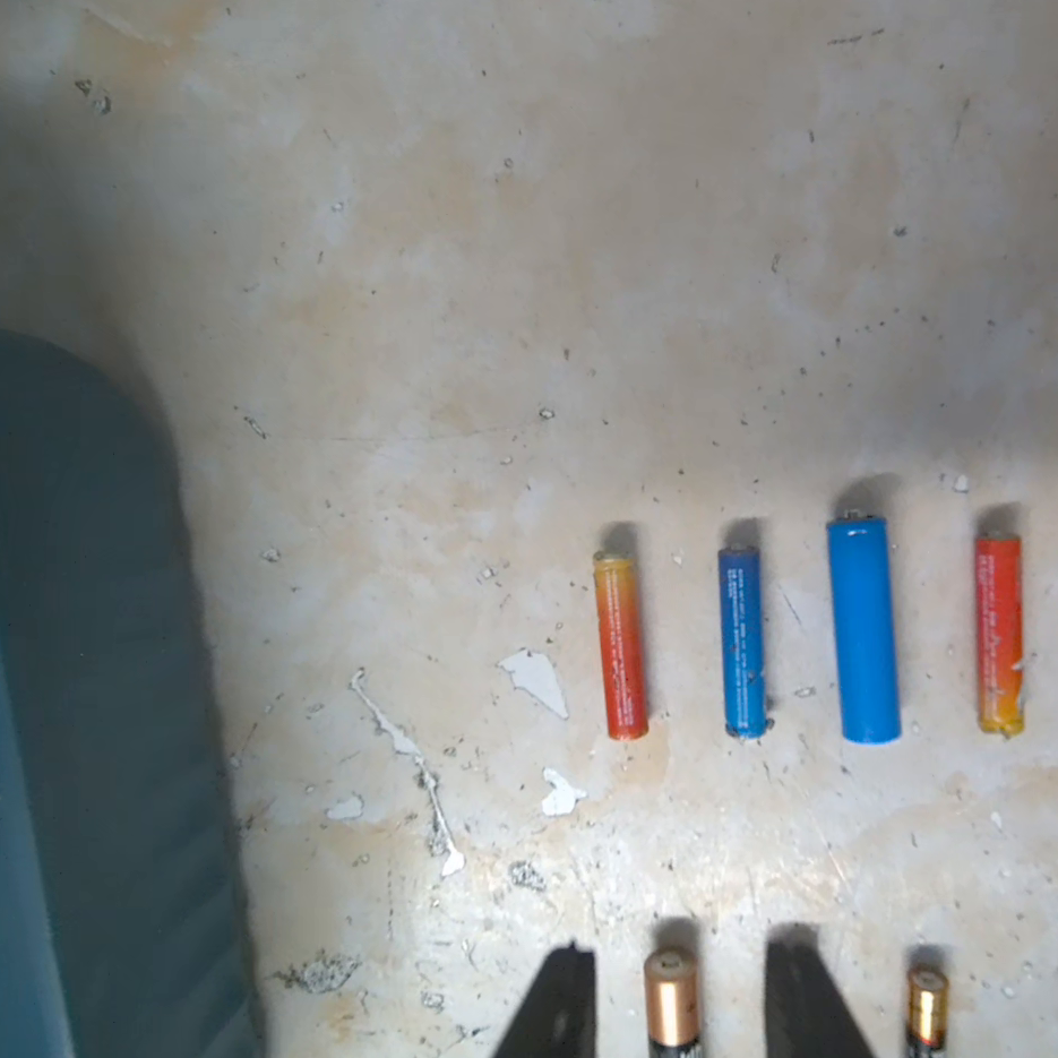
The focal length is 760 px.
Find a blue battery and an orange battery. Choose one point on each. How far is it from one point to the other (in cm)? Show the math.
Blue battery: pixel (861, 579), depth ≈ 17.2 cm
Orange battery: pixel (997, 551), depth ≈ 17.2 cm
Gap in the image plane ≈ 3.1 cm
Depth gap = 17.2 - 17.2 = 0.0 cm
Total distance = sqrt(gap in the image plane^2 + depth gap^2) = sqrt(3.1^2 + 0.0^2) = 3.1 cm
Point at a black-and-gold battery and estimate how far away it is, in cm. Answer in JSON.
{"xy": [672, 971], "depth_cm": 18.9}
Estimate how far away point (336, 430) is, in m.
0.195
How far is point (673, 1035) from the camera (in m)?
0.188
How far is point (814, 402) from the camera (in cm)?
18.2
